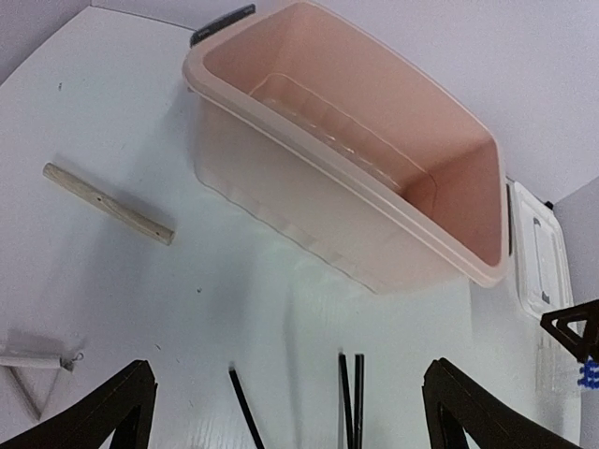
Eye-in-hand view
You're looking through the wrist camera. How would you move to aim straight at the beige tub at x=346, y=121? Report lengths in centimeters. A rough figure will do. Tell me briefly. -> Roughly 7 cm to the right and 4 cm up.
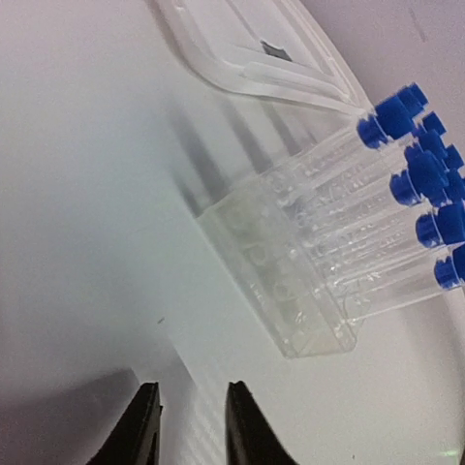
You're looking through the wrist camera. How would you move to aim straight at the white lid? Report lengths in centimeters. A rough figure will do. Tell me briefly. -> Roughly 6 cm to the right and 12 cm up.
